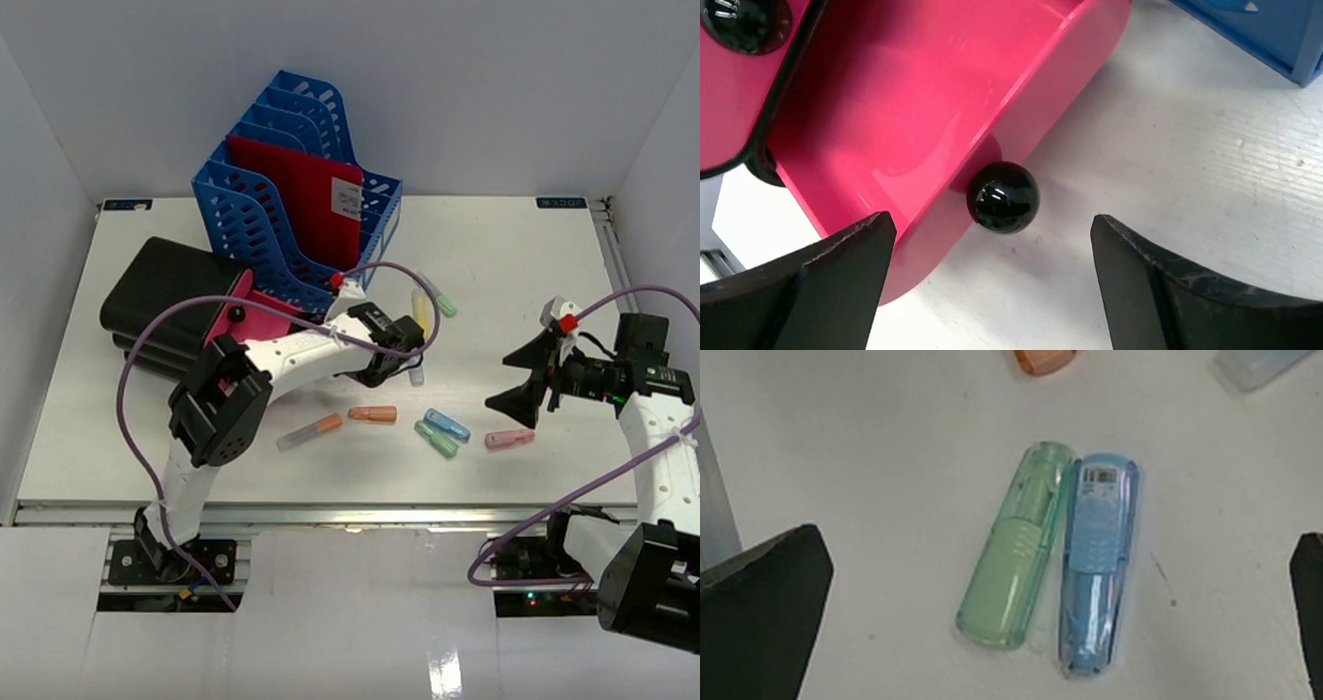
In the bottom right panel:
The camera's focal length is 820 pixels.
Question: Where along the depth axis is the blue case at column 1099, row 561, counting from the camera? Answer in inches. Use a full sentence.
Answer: The range from the camera to the blue case at column 1099, row 561 is 12.1 inches.

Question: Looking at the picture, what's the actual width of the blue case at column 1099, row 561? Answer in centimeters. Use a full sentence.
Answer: The real-world width of the blue case at column 1099, row 561 is close to 2.5 centimeters.

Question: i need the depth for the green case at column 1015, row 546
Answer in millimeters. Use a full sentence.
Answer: The distance from the camera to the green case at column 1015, row 546 is 317 millimeters.

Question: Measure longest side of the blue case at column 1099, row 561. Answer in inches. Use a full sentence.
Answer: The longest measurement of the blue case at column 1099, row 561 is around 3.3 inches.

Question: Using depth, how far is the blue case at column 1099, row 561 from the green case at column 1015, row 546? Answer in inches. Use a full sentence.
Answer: In the real scene, the blue case at column 1099, row 561 and the green case at column 1015, row 546 are separated by 1.3 inches, point to point.

